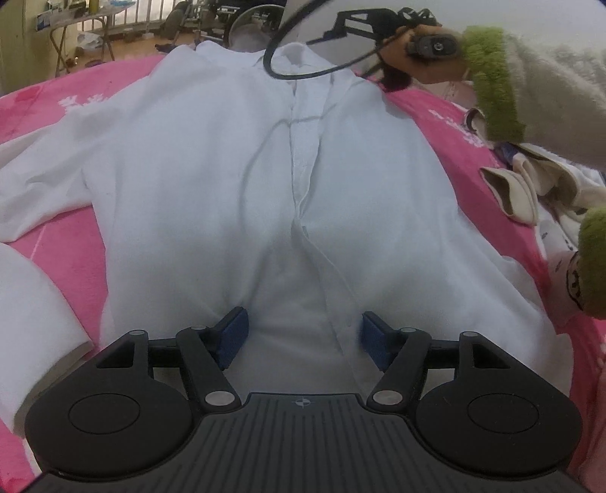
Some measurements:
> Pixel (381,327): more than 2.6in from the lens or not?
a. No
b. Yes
b.
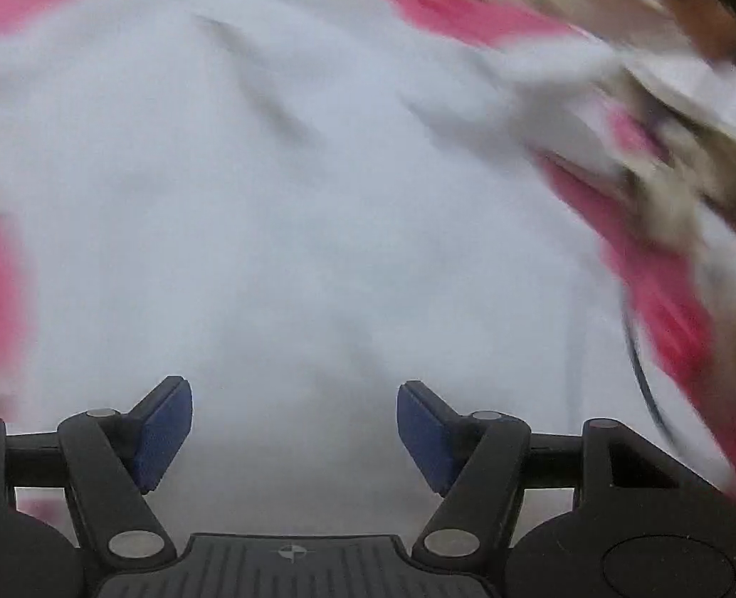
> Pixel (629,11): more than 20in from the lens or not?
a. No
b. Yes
b.
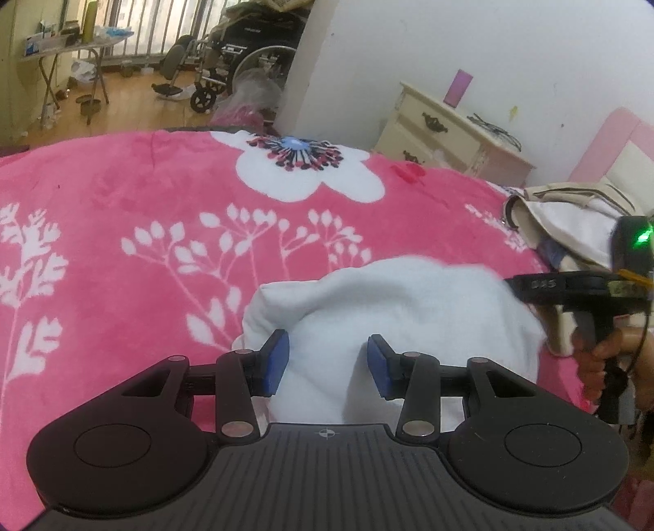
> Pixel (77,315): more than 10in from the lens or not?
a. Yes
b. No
b.
